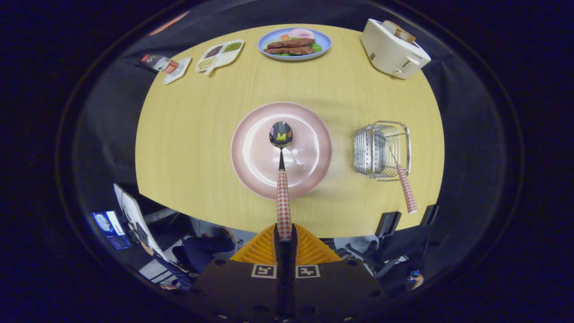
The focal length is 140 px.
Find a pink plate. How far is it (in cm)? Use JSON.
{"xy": [250, 174], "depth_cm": 29.3}
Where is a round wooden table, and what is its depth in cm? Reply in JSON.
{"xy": [193, 134], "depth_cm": 30.8}
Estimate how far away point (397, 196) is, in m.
0.273
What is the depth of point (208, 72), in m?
0.280
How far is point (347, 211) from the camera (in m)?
0.290
